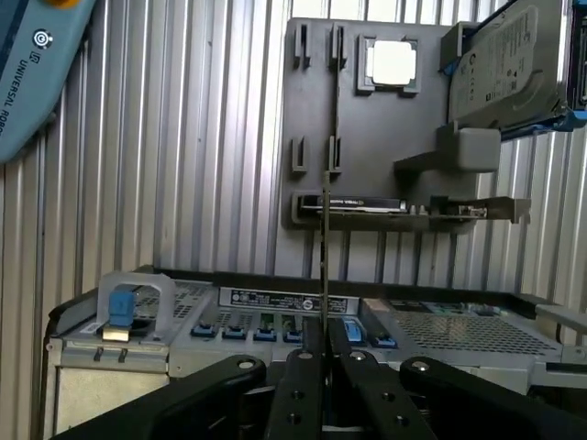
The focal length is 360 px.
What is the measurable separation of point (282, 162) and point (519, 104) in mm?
213

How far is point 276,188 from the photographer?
379 millimetres

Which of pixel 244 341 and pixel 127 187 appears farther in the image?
pixel 127 187

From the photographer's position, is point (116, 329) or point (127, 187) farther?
point (127, 187)

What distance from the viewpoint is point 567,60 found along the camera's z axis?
233 millimetres

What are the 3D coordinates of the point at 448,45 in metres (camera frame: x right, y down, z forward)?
(0.155, -0.179, 0.358)

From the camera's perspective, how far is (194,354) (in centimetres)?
21.4

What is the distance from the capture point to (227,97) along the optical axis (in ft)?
1.216

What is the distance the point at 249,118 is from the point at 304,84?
0.066 metres

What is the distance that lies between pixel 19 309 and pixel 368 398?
41.8 centimetres

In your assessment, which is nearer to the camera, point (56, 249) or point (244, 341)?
point (244, 341)

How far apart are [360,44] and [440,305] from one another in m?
0.274

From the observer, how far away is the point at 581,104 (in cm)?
23.3

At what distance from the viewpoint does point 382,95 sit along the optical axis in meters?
0.373

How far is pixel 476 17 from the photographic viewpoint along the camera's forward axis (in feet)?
1.255

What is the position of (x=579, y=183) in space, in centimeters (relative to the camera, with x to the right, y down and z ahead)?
(31.9, -4.5, 39.8)

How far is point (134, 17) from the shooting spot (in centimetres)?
36.2
